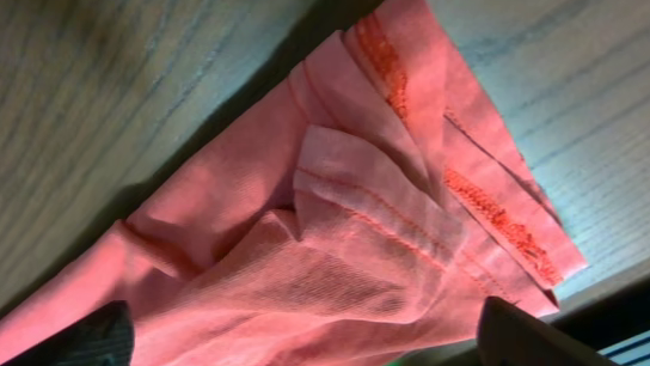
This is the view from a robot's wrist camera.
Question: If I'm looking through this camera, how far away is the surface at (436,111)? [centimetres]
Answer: Around 12.4 centimetres.

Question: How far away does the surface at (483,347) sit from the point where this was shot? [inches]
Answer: Around 3.7 inches.

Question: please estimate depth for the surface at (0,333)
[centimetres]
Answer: Around 17.3 centimetres.

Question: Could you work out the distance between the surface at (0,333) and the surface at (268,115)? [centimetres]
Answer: Around 17.5 centimetres.

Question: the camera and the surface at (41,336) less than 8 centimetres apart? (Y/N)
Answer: N.

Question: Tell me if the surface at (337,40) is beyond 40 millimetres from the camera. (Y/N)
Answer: Y.

